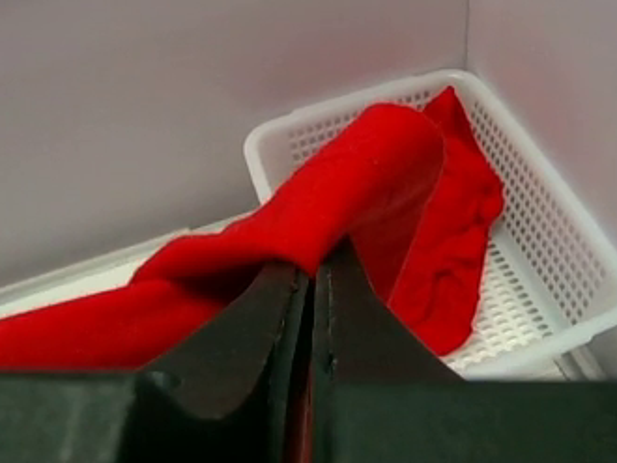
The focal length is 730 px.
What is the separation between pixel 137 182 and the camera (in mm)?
773

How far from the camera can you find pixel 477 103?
0.763m

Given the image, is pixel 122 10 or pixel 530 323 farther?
pixel 530 323

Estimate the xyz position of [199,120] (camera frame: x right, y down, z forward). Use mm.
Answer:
(-109, -113, 739)

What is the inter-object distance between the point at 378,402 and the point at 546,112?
668 millimetres

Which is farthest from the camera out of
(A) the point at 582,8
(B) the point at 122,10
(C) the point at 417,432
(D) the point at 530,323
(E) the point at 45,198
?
(E) the point at 45,198

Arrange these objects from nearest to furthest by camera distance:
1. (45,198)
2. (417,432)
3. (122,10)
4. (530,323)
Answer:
1. (417,432)
2. (122,10)
3. (530,323)
4. (45,198)

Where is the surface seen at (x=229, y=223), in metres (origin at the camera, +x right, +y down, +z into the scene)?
(-0.090, -0.011, 0.848)

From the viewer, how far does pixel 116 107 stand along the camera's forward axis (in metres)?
0.697

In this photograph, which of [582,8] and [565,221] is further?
[565,221]

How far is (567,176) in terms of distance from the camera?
656mm

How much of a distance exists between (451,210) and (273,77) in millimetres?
224

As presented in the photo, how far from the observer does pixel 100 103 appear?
2.265ft

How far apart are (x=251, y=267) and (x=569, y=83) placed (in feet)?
1.759

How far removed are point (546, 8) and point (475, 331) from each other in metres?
0.303

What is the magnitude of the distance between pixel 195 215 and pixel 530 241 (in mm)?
367

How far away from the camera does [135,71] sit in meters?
0.676

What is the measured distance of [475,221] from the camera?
0.744 metres

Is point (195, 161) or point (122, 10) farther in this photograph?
point (195, 161)

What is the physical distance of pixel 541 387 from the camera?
34mm

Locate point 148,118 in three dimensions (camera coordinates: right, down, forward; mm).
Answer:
(-156, -111, 719)

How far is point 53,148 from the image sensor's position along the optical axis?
0.709 metres

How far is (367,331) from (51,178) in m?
0.695
